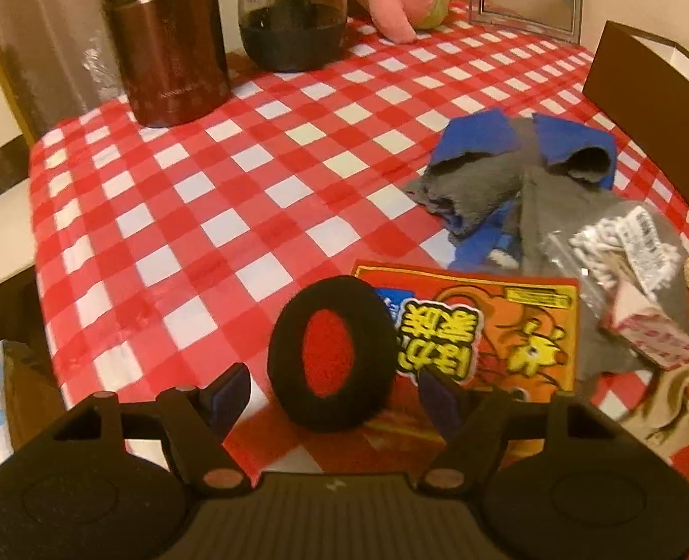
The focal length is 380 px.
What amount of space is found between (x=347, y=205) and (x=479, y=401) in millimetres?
194

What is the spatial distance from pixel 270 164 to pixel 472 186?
0.16 m

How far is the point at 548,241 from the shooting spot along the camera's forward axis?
7.68 inches

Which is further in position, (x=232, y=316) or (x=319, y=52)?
(x=319, y=52)

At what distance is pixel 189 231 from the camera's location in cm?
24.8

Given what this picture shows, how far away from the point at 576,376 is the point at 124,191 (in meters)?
0.35

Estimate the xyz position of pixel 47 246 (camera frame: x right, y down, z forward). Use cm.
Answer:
(-24.3, -2.7, 23.8)

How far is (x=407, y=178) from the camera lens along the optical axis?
282mm

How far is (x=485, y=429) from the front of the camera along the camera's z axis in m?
0.08

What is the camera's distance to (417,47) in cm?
41.6

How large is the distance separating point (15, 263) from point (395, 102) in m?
0.86

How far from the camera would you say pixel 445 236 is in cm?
25.2

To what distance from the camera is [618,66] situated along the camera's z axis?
30.8 centimetres

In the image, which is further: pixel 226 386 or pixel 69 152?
pixel 69 152

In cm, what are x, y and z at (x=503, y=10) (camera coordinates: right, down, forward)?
(26.1, -43.6, 45.6)

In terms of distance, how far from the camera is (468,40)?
0.44 meters

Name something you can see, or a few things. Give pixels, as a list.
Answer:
- beige cloth (671, 403)
